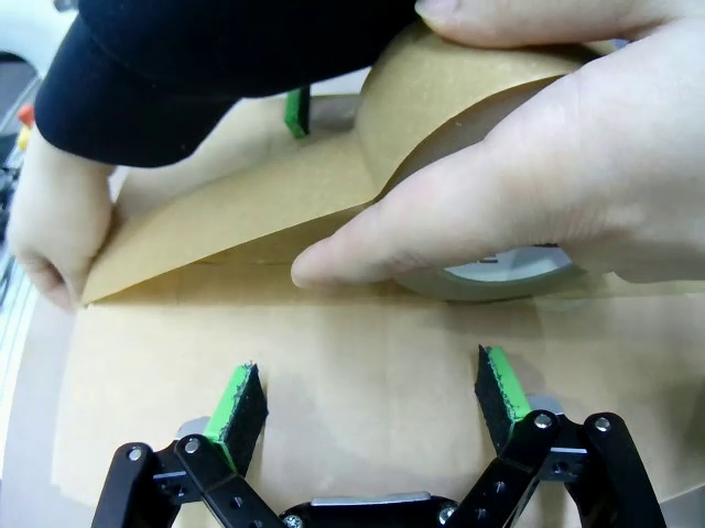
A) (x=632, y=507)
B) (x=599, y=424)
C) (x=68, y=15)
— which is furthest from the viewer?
(x=68, y=15)

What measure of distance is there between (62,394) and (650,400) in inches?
15.33

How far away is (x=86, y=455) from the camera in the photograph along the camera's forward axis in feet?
0.73

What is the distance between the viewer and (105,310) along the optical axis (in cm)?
27.4

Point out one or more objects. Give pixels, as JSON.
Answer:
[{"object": "tape roll", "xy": [474, 122]}]

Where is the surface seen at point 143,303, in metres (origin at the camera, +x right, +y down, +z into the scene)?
(-0.157, 0.024, 0.274)

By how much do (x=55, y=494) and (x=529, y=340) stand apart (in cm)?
35.5

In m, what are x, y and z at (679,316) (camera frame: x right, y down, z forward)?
(0.182, 0.025, 0.170)

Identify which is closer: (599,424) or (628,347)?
(599,424)

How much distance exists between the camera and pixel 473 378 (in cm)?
19.6

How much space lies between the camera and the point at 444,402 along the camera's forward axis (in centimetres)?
19.9

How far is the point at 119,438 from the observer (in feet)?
0.75

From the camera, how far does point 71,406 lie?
0.24 meters

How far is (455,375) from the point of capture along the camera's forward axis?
0.20m

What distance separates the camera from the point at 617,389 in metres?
0.16

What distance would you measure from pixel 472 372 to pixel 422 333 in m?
0.04

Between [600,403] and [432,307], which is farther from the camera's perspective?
[432,307]

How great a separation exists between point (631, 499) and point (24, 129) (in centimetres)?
93.9
